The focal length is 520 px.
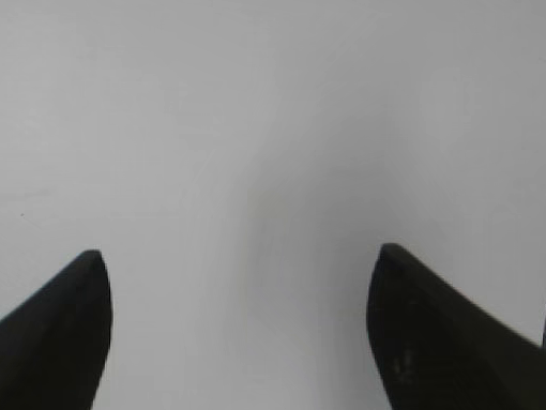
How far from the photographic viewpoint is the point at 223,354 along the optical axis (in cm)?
35.7

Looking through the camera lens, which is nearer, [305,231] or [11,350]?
[11,350]

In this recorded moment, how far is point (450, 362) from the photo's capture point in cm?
8.7

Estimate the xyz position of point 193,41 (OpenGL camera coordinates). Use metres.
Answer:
(-0.050, 0.102, -0.322)

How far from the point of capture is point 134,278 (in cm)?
33.9

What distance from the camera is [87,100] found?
12.49 inches

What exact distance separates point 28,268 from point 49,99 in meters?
0.11

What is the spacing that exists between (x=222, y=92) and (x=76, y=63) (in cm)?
9.0

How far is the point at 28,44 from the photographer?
0.31 metres

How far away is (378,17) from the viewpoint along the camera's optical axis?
0.34m

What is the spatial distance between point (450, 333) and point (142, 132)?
0.27m

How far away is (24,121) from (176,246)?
0.12 m

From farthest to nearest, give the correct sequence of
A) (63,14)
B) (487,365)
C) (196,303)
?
1. (196,303)
2. (63,14)
3. (487,365)

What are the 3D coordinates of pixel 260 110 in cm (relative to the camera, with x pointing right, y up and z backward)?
(-0.8, 6.1, -33.5)

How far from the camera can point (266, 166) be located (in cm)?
34.2

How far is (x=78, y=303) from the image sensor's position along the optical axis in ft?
0.32

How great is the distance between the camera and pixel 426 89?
351 millimetres

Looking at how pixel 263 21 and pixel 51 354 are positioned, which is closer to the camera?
pixel 51 354

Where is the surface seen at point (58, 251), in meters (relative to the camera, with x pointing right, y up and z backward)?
(-0.135, -0.029, -0.329)

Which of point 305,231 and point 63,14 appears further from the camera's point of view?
point 305,231

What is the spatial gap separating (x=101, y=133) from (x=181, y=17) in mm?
87

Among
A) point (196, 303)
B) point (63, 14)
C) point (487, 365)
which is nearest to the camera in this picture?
point (487, 365)

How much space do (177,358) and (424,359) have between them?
0.923ft
